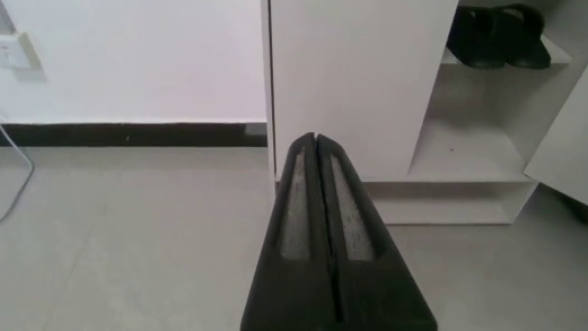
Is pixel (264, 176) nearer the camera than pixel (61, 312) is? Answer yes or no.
No.
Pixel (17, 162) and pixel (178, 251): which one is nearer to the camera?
pixel (178, 251)
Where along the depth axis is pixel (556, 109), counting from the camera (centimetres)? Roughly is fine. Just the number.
54
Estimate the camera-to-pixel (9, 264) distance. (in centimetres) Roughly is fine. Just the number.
63
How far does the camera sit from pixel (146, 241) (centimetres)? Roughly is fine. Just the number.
67
